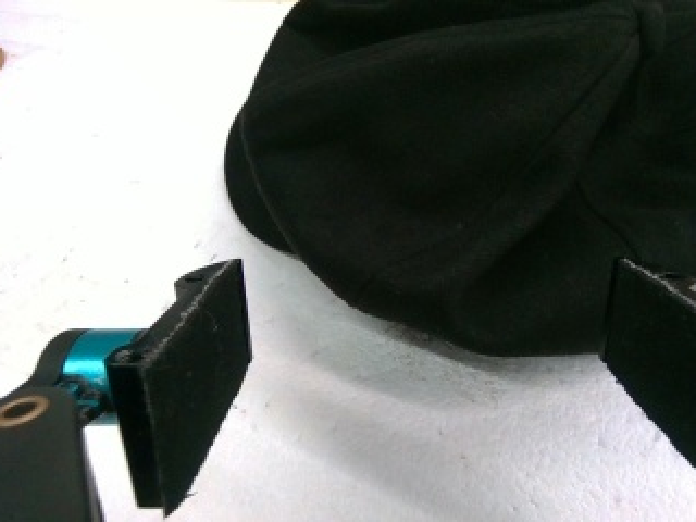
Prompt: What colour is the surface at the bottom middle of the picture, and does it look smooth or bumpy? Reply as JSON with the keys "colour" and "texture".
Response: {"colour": "white", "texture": "bumpy"}

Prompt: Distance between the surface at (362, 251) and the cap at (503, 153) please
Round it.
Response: 2 inches.

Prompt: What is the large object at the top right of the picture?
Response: It is a black fabric cap with a small brim.

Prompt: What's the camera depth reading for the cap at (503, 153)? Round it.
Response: 6 inches.

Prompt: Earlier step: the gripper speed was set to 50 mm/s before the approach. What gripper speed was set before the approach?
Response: 50 mm/s

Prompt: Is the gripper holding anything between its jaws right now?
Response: No, the jaws are open and not holding anything.

